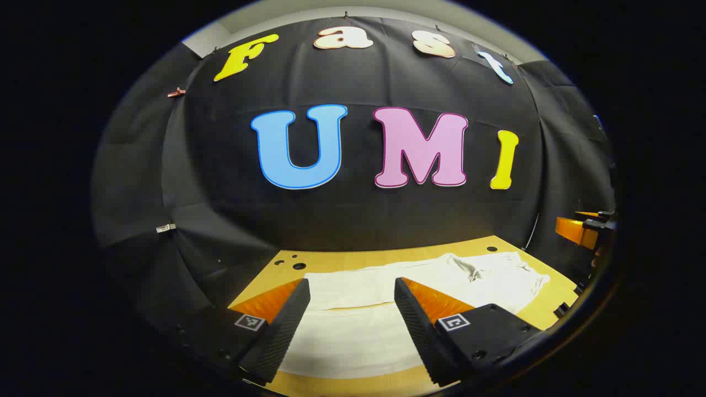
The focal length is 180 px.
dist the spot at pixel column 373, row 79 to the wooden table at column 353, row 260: 71.3 centimeters
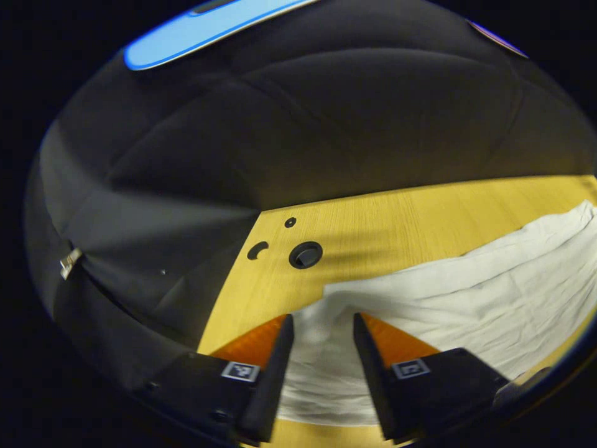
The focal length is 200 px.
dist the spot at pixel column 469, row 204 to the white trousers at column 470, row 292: 16.9 centimeters
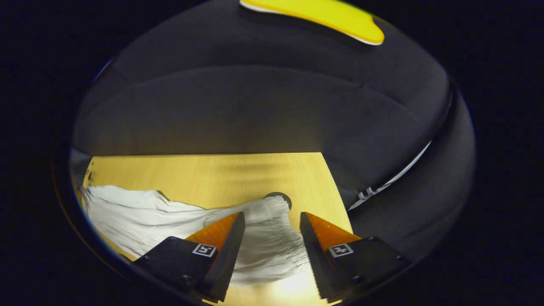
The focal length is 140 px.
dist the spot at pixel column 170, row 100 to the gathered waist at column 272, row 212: 26.7 centimeters
